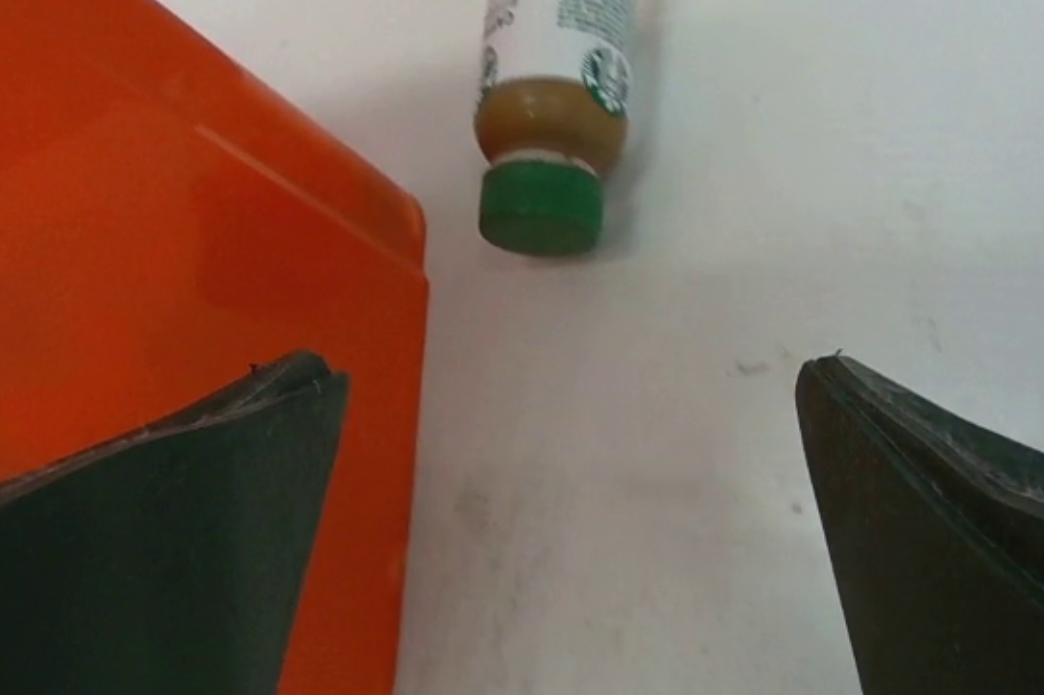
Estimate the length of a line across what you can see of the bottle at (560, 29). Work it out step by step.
Actual size ≈ 4.9 cm
Edges: (485, 23), (633, 36)
Size in the image = √((633 - 485)² + (36 - 23)²) = 149 px
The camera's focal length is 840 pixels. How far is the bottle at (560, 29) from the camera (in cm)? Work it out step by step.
Depth = focal length × actual size / size in the image = 840 × 4.9 / 149 = 27.6 cm
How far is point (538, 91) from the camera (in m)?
0.262
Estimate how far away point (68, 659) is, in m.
0.070
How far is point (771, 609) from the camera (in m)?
0.225
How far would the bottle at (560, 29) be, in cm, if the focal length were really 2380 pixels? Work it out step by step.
Depth = focal length × actual size / size in the image = 2380 × 4.9 / 149 = 78.3 cm
